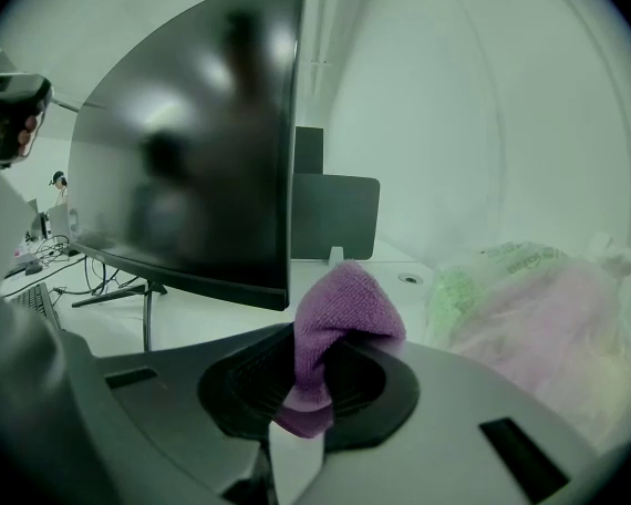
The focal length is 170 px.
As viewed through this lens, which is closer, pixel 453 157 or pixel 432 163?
pixel 453 157

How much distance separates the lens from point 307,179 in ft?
1.487

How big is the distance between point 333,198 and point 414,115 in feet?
2.050

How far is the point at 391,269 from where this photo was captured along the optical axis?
52.0cm

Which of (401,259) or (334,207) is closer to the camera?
(334,207)

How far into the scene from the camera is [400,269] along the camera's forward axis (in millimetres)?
514

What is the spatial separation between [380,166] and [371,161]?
0.550ft

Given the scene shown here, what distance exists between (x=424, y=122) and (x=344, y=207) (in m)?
0.560

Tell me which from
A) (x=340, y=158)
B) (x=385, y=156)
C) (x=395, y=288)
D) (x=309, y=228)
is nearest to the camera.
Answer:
(x=395, y=288)

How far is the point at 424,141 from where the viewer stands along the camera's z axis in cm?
55.2

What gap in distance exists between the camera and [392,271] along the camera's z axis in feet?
1.640

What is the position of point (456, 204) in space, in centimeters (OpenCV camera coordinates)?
(46.6, -15.2, 44.3)

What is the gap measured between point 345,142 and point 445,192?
1.630 meters

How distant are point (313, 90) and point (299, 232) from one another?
124.04 inches

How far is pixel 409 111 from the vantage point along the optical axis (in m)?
0.594

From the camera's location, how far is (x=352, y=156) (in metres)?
1.506

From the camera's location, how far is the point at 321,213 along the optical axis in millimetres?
492

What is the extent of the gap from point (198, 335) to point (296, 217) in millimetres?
389

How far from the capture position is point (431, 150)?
1.726 feet

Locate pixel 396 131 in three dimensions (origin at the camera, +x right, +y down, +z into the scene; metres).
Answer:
(0.450, -0.656, 0.733)

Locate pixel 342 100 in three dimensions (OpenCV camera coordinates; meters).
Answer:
(0.381, -2.056, 1.754)

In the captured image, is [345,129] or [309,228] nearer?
[309,228]

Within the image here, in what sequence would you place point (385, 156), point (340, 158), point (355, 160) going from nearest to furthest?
point (385, 156) < point (355, 160) < point (340, 158)
